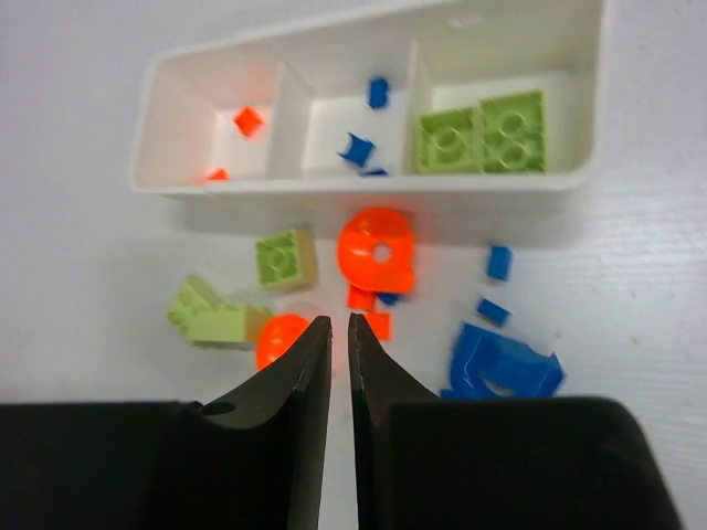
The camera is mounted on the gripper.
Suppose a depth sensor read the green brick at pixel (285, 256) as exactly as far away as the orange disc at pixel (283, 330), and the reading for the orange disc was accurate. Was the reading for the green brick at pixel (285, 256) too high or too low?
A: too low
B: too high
A
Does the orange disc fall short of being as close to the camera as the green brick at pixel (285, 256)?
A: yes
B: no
B
